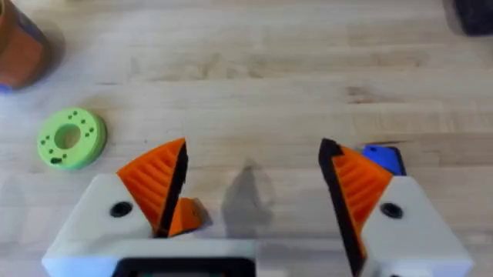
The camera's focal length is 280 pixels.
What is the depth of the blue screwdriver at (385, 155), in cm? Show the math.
Physical size ≈ 4.7 cm
Endpoints: (368, 145), (404, 166)
Size in pixels = sqrt((404 - 368)^2 + (166 - 145)^2) = 42 px
Distance = focal length * physical size / size in pixels = 280 * 4.7 / 42 = 31.3 cm
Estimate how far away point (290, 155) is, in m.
0.38
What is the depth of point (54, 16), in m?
0.47
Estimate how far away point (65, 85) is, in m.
0.43
